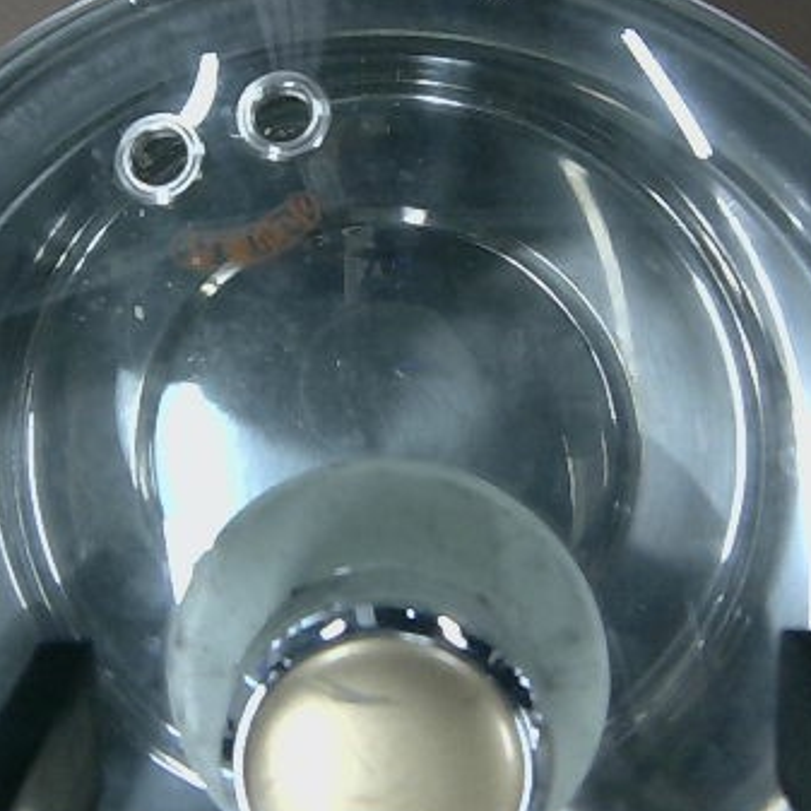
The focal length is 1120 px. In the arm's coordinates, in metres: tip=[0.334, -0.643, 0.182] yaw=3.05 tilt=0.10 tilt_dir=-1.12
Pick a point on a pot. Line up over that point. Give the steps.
Pot: pixel (338, 280)
Spot straight below the gripper: (428, 658)
Offset right in the image ≈ -0.020 m
Offset up in the image ≈ 0.047 m
Image right, in the arm's axes = (cos(yaw), sin(yaw)) = (cos(3.05), sin(3.05)) = (-0.996, 0.091)
Image up, in the arm's axes = (-sin(yaw), cos(yaw)) = (-0.091, -0.996)
Move = offset right * image right + offset up * image up = -0.020 * (-0.996, 0.091) + 0.047 * (-0.091, -0.996) = (0.016, -0.049) m
New position = tip + move = (0.334, -0.643) + (0.016, -0.049) = (0.350, -0.692) m
Distance to move = sqrt(0.016^2 + (-0.049)^2) = 0.052 m
Already lined up (within 0.02 m)? 0.052 >= 0.02, so no
